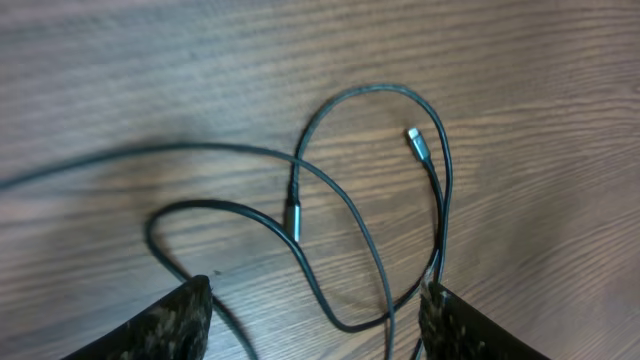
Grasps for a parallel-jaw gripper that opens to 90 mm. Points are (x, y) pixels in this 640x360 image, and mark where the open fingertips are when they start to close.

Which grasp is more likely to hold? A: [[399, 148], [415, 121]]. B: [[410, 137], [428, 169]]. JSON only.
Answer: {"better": "A", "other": "too_narrow"}

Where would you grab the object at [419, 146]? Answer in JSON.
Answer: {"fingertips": [[404, 175], [434, 130]]}

